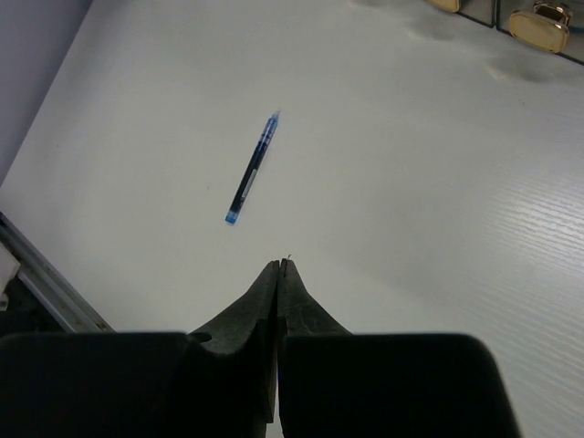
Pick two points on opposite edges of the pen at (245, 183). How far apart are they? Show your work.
Physical span ≈ 12.2 cm
Endpoints: (228, 223), (277, 111)
Span in pixels = √((277 − 228)² + (223 − 111)²) = 122 px
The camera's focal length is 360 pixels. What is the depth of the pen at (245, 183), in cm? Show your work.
Depth = focal length × physical span ÷ span in pixels = 360 × 12.2 ÷ 122 = 36.0 cm
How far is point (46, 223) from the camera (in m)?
0.511
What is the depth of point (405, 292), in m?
0.266
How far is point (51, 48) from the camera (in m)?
0.599
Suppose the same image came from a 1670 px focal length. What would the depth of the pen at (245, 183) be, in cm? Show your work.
Depth = focal length × physical span ÷ span in pixels = 1670 × 12.2 ÷ 122 = 167.0 cm
